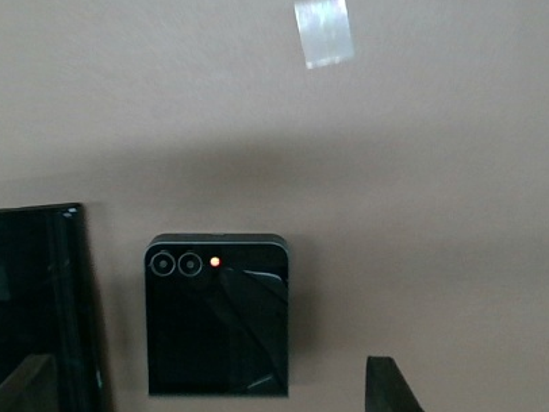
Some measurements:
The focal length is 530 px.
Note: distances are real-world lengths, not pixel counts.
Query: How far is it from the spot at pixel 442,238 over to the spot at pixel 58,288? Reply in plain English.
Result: The distance of the spot at pixel 442,238 from the spot at pixel 58,288 is about 19.6 cm.
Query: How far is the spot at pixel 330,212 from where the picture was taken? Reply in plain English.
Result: Measured from the camera, the spot at pixel 330,212 is 26.9 cm away.
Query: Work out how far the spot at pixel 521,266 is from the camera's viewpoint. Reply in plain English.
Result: The distance between the lens and the spot at pixel 521,266 is 28.0 cm.
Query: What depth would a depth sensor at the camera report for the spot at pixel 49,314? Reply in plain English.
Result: The z-distance from the camera to the spot at pixel 49,314 is 26.1 cm.
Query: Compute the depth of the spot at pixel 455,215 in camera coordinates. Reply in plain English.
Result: The depth of the spot at pixel 455,215 is 27.2 cm.
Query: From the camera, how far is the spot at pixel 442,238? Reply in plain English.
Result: The camera sees the spot at pixel 442,238 at a depth of 27.5 cm.
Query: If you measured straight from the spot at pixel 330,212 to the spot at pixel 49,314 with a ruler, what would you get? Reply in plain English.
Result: The estimated distance from the spot at pixel 49,314 to the spot at pixel 330,212 is 15.1 cm.
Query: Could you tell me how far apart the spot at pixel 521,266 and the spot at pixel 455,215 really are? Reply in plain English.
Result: A straight line from the spot at pixel 521,266 to the spot at pixel 455,215 would be 4.5 cm long.
